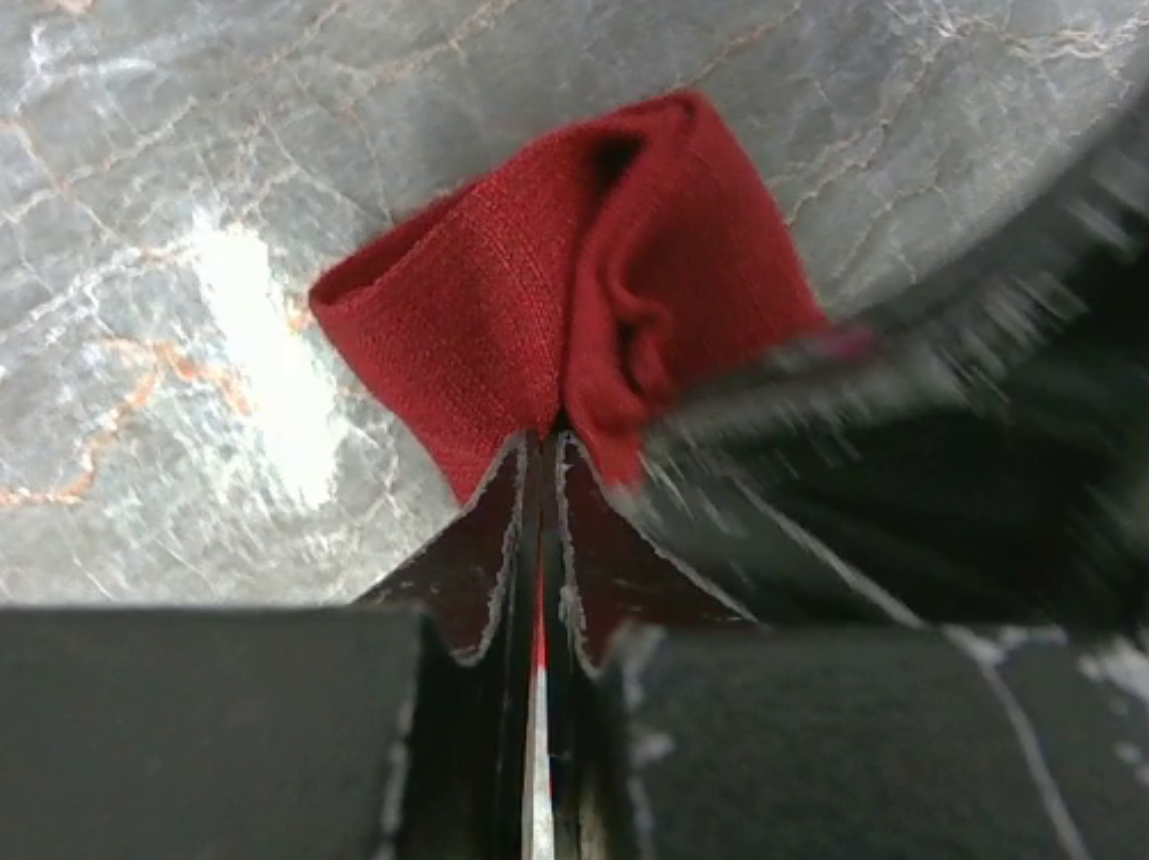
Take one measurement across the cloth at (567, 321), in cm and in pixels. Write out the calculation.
Actual size ~ 7.8 cm
Edges: (409, 422), (768, 194)
Size in the image = sqrt((768 - 409)**2 + (422 - 194)**2) = 425 px
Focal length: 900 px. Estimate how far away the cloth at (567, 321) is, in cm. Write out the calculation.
Distance from the camera = focal length * actual size / size in the image = 900 * 7.8 / 425 = 16.5 cm
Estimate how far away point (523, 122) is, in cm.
17.7
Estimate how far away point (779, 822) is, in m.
0.030
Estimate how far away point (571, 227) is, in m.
0.154
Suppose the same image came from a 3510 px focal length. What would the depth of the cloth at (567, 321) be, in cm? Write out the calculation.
Distance from the camera = focal length * actual size / size in the image = 3510 * 7.8 / 425 = 64.4 cm
